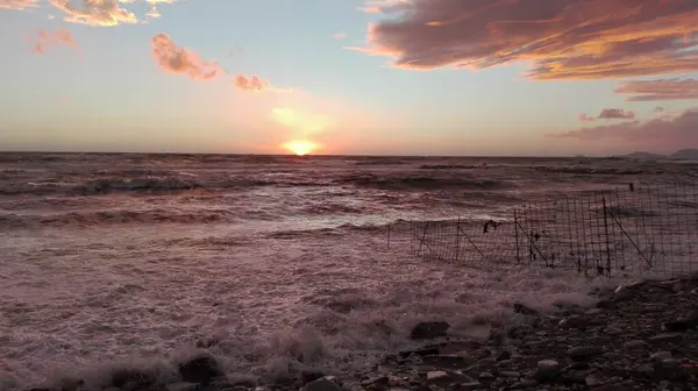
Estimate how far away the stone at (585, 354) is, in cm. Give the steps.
Edges: (568, 354), (604, 351)
Real size ≈ 36.9 cm
Size in pixels = √((604 - 568)² + (354 - 351)²) = 36 px
Focal length ≈ 470 px
Distance from the camera = focal length · real size / size in pixels = 470 · 36.9 / 36 = 481.8 cm
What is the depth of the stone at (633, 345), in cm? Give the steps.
Edges: (623, 345), (646, 343)
Real size ≈ 25.3 cm
Size in pixels = √((646 - 623)² + (345 - 343)²) = 23 px
Distance from the camera = focal length · real size / size in pixels = 470 · 25.3 / 23 = 517.0 cm
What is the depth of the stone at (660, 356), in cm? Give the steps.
Edges: (649, 356), (672, 355)
Real size ≈ 22.4 cm
Size in pixels = √((672 - 649)² + (356 - 355)²) = 23 px
Distance from the camera = focal length · real size / size in pixels = 470 · 22.4 / 23 = 457.7 cm
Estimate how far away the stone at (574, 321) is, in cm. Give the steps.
Edges: (559, 321), (589, 321)
Real size ≈ 37.7 cm
Size in pixels = 589 - 559 = 30 px
Distance from the camera = focal length · real size / size in pixels = 470 · 37.7 / 30 = 590.6 cm
